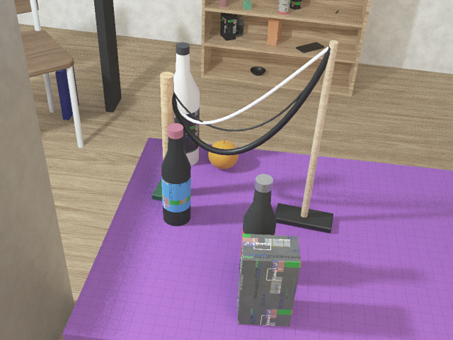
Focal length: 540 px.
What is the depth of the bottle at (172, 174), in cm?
108.0
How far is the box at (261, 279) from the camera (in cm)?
89.4
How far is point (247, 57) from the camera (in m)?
3.390
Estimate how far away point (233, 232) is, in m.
1.149
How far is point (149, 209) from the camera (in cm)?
119.7
